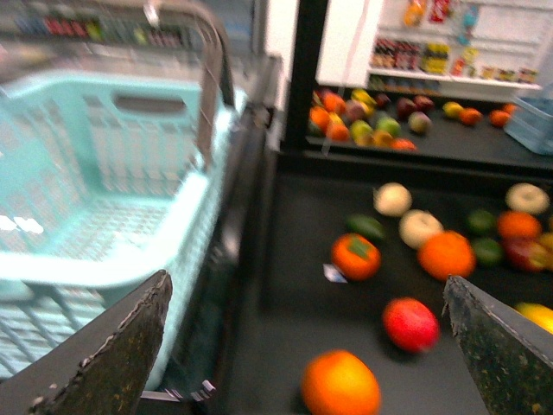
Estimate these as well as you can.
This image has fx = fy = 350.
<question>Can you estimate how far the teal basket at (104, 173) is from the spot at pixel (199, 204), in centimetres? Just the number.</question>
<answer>33.3</answer>
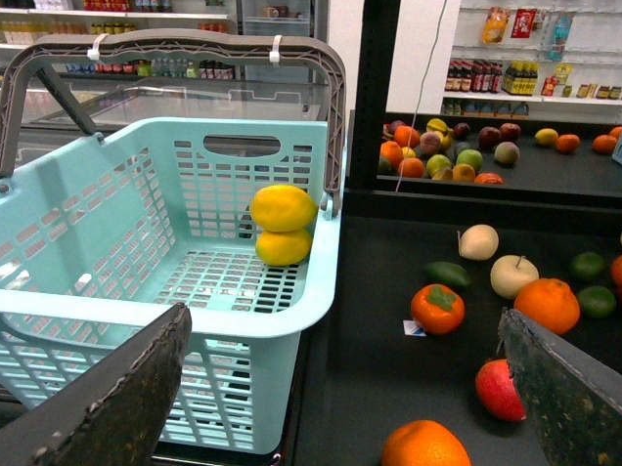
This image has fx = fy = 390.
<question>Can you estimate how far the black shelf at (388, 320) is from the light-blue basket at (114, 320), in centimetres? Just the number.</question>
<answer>56.0</answer>
